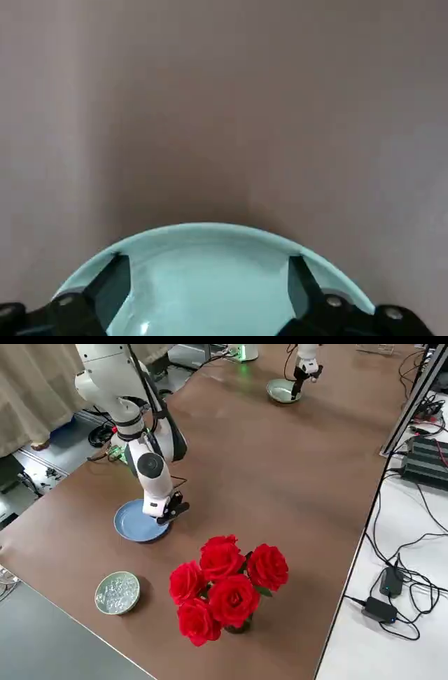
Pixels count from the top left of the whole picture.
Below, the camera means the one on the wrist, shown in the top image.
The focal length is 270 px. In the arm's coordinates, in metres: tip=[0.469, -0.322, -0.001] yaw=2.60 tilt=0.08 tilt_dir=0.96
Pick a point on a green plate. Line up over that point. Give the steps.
Green plate: at (209, 293)
Spot straight below the gripper: (210, 259)
Gap right in the image ≈ -0.001 m
Gap up in the image ≈ -0.020 m
Image right, in the arm's axes = (cos(yaw), sin(yaw)) = (cos(2.60), sin(2.60)) = (-0.857, 0.516)
Image up, in the arm's axes = (-sin(yaw), cos(yaw)) = (-0.516, -0.857)
Move = gap right × image right + gap up × image up = -0.001 × (-0.857, 0.516) + (-0.020) × (-0.516, -0.857) = (0.011, 0.017) m
Goal = tip + move = (0.469, -0.322) + (0.011, 0.017) = (0.480, -0.305) m
Length of the move = √(0.011² + 0.017²) = 0.02025 m
Lined up before the move (within 0.02 m)? 0.02025 ≥ 0.02, so no
